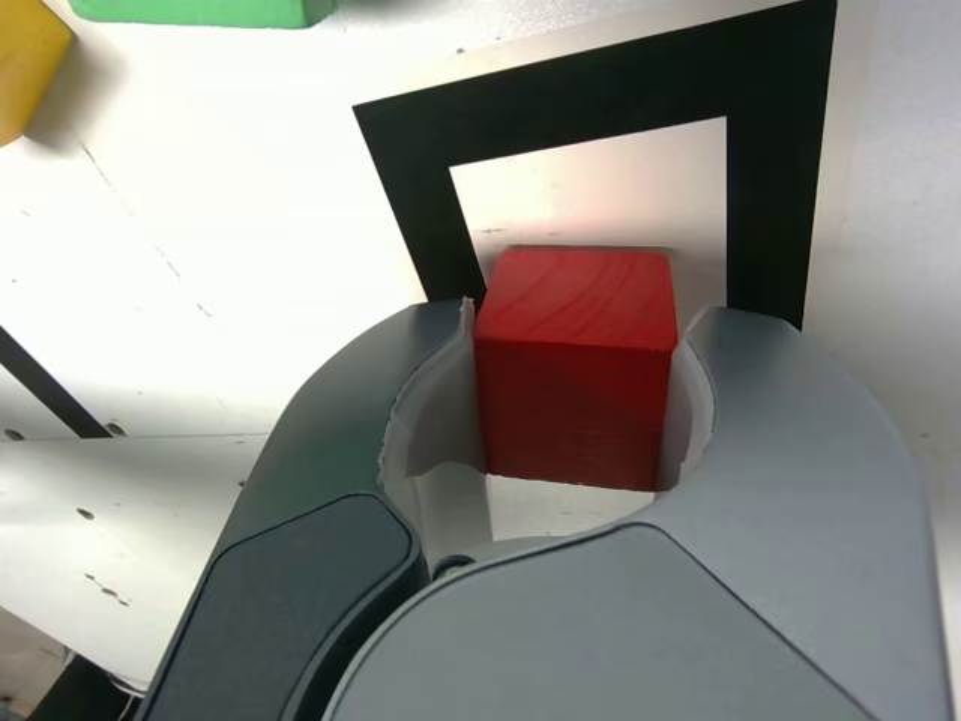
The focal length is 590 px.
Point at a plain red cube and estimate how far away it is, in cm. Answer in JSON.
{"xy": [575, 331], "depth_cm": 11.4}
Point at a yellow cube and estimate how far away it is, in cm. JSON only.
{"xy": [35, 36], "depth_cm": 13.1}
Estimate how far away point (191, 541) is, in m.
0.32
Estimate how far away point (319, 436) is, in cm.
8.6
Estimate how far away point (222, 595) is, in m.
0.07
